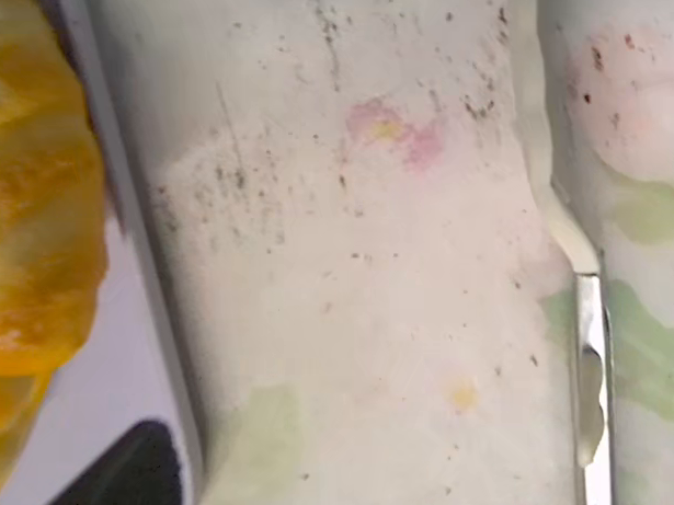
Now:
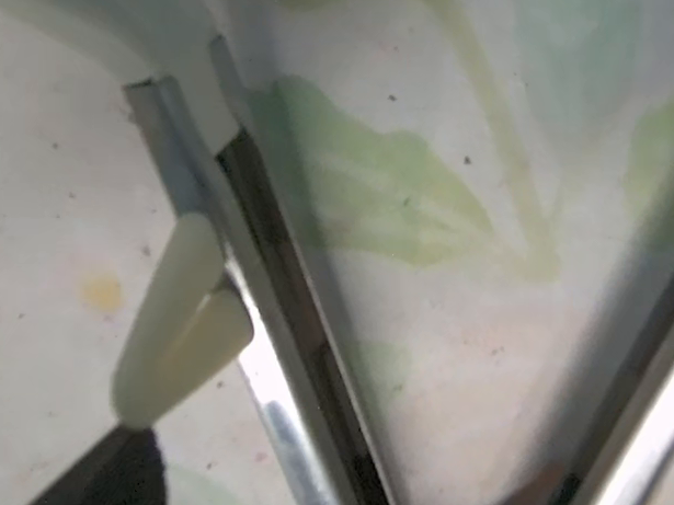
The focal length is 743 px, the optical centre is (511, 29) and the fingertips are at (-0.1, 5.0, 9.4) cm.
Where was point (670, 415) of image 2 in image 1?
out of view
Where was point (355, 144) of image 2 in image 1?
[648, 331]
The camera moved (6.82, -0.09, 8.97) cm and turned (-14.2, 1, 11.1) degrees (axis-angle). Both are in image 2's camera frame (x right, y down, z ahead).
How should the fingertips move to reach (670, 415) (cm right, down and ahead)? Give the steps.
In image 1: out of view, so can't triangulate
Depth by eye ≈ 11.3 cm
Right of the camera ≈ 2.4 cm
Down from the camera ≈ 5.5 cm
From the fingertips = (right, down, depth) - fingertips = (2.4, 5.5, 11.3) - (-0.1, 5.0, 9.4) = (2.5, 0.5, 1.9) cm
Would closing now pinch that exact spot? maybe
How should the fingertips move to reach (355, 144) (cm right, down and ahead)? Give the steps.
In image 1: (648, 331)
Lens distortion: small
Without the rotation = (648, 331) rotated by (14.2, -1, -11.1) degrees = (662, 105)
Parallax in x = 662 - 355 = 307 px
Pixels from centre = 662 - 511 = 151 px
Depth = (focal length · move right - pixels from centre · move ahead) / parallax = (743 · 6.82 - 151 · 8.97) / 307 = (5067.26 - 1354.47) / 307 = 3712.79 / 307 = 12.1 cm
Right of the camera = (x - centre x) · depth / focal length = (355 - 511) · 12.1 / 743 = -2.5 cm
Down from the camera = (y - centre y) · depth / focal length = (144 - 29) · 12.1 / 743 = 1.9 cm
From the fingertips = (right, down, depth) - fingertips = (-2.5, 1.9, 12.1) - (-0.1, 5.0, 9.4) = (-2.4, -3.1, 2.7) cm
Would closing now pinch that exact spot? no
